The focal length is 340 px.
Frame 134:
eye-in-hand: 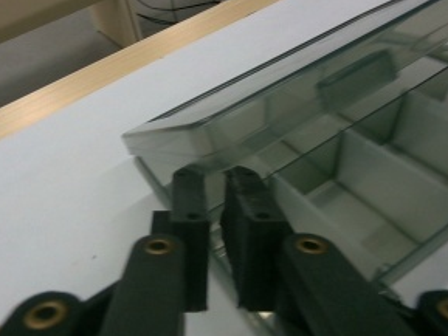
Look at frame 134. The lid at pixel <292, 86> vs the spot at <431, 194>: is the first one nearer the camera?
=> yes
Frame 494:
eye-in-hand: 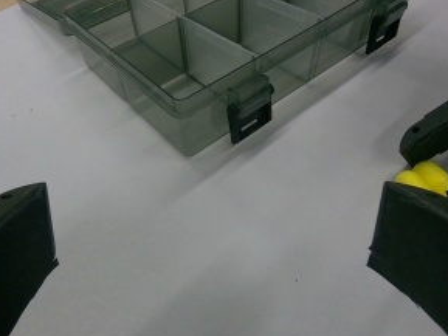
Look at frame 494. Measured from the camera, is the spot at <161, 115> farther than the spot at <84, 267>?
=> yes
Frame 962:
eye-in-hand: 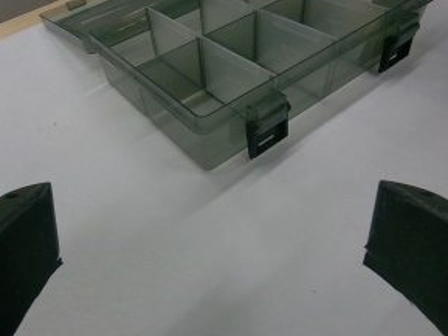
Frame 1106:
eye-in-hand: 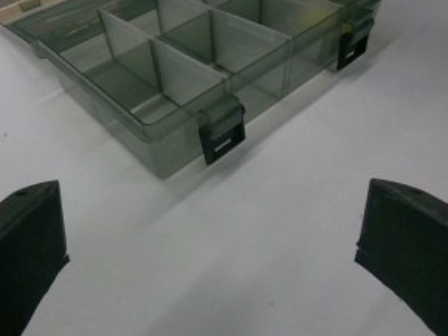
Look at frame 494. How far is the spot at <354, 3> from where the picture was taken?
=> 19.3 centimeters or so.
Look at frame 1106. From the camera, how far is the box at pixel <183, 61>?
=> Somewhere near 18.4 centimeters.
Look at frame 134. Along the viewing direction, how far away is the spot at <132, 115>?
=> 28.2 centimeters or so.
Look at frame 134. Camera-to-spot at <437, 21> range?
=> Estimated at 15.0 centimeters.
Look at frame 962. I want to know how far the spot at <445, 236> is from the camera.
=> Roughly 6.6 centimeters.
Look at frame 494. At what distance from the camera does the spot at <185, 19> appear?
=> Somewhere near 19.2 centimeters.
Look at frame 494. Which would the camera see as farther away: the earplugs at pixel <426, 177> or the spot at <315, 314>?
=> The earplugs at pixel <426, 177> are the farther one.
